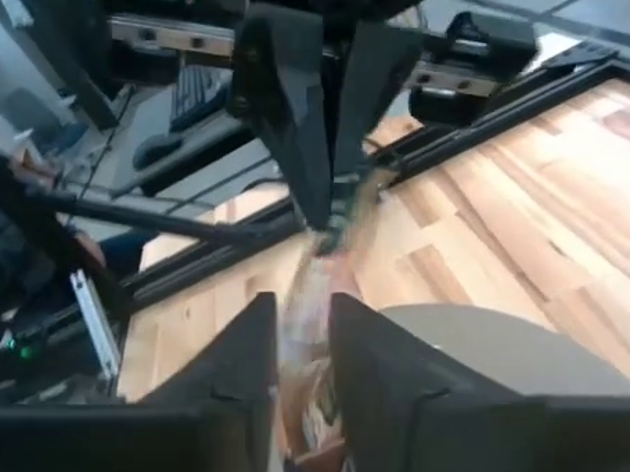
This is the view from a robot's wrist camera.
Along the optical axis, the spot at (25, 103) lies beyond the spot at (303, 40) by 3.98 meters.
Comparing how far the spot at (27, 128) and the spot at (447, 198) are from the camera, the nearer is the spot at (447, 198).
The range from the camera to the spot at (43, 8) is 4.08 meters.
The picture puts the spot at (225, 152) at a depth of 0.91 meters.
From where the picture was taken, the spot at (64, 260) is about 0.58 meters away.
